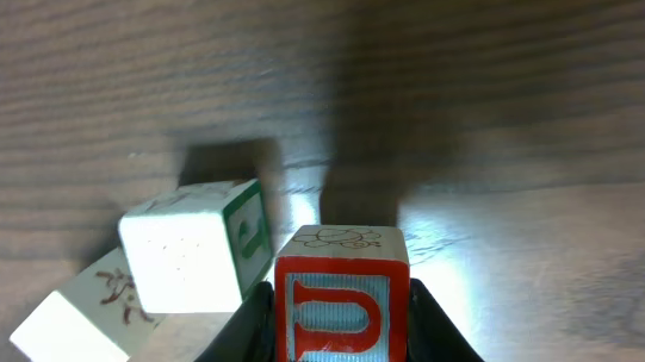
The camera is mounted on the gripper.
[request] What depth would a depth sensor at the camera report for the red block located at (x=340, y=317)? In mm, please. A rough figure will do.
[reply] Approximately 84 mm.
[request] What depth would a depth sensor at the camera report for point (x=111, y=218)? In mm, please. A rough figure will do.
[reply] Approximately 142 mm.
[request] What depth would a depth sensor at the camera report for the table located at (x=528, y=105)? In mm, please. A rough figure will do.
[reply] Approximately 105 mm.
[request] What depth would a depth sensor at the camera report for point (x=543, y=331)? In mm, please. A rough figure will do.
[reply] Approximately 124 mm.
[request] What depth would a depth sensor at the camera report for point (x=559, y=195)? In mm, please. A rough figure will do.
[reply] Approximately 110 mm.
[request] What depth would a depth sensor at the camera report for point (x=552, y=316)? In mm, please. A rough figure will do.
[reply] Approximately 121 mm.
